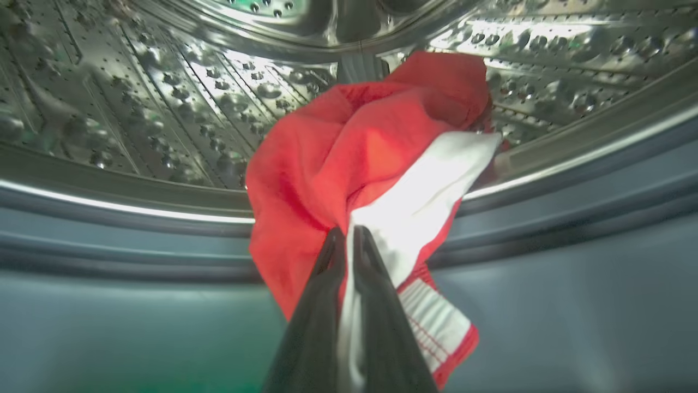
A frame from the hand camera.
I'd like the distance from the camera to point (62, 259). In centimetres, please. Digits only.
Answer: 11.5
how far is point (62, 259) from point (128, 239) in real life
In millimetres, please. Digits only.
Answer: 28
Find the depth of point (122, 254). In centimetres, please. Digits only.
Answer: 12.5
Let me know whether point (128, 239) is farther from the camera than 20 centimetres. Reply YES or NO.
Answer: NO
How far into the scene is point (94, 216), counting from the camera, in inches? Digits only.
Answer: 4.9
